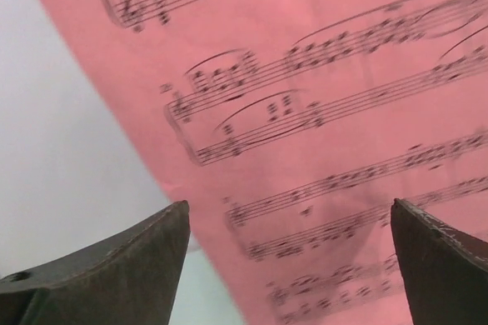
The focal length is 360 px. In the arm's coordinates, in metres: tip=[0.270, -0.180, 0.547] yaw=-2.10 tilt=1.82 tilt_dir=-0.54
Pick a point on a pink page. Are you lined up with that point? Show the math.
Pink page: at (319, 89)
Spot straight below the gripper: (293, 258)
Offset right in the picture ≈ 0.013 m
Offset up in the picture ≈ 0.016 m
Picture right, in the arm's axes = (cos(yaw), sin(yaw)) = (cos(-2.10), sin(-2.10)) = (-0.505, -0.863)
Picture up, in the arm's axes = (-sin(yaw), cos(yaw)) = (0.863, -0.505)
Move = offset right × picture right + offset up × picture up = 0.013 × (-0.505, -0.863) + 0.016 × (0.863, -0.505) = (0.007, -0.019) m
New position = tip + move = (0.270, -0.180) + (0.007, -0.019) = (0.277, -0.199) m
Length of the move = √(0.007² + (-0.019)²) = 0.02025 m
Lined up (within 0.02 m)? 0.02025 ≥ 0.02, so no
